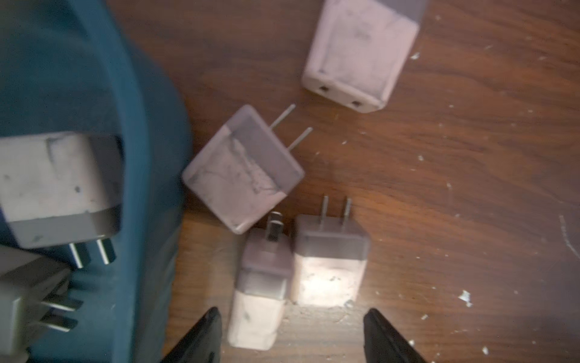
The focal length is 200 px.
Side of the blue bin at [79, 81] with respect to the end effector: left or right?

left

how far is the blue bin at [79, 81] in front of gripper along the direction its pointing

0.05 m

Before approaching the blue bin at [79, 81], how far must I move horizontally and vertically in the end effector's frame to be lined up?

left by 0.10 m, then up by 0.09 m

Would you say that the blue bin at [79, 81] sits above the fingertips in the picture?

yes

